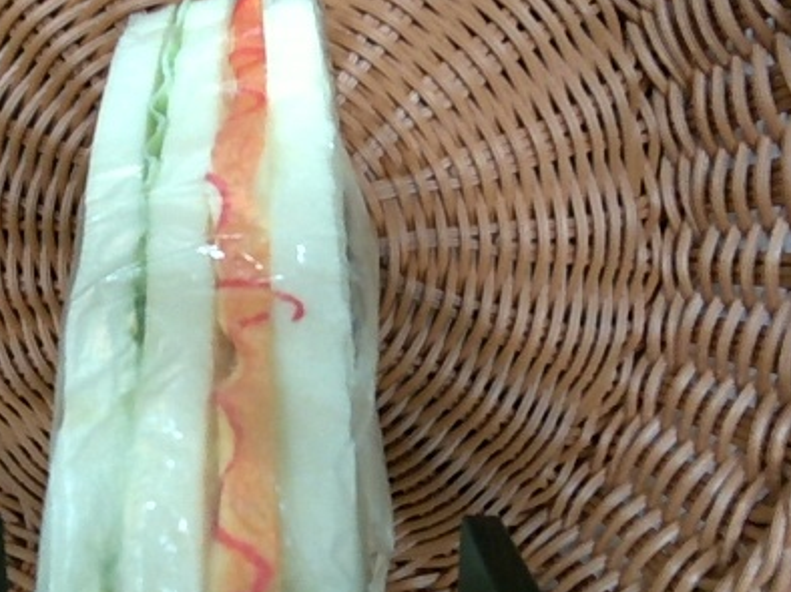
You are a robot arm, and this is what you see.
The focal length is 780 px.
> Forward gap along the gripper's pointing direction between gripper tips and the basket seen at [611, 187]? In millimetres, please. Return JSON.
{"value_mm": 45}
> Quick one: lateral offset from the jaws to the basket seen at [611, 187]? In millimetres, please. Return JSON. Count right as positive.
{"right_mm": 92}
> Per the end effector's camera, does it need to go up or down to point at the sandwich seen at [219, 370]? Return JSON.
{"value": "up"}
